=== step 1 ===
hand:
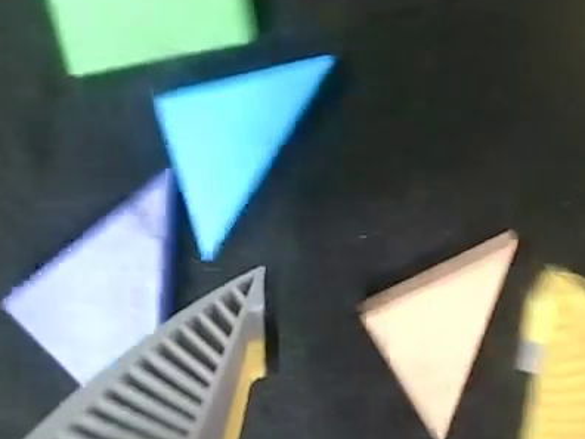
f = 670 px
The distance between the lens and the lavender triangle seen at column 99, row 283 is 13.5 cm.
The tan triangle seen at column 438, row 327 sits 13.9 cm from the camera.
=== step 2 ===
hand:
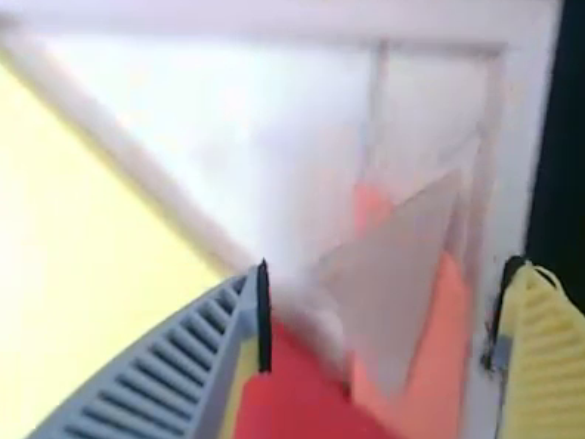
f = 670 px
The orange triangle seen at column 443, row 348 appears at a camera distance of 15.0 cm.
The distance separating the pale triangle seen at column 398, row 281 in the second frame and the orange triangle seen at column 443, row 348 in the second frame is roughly 1.9 cm.
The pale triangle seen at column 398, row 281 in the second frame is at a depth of 14.4 cm.
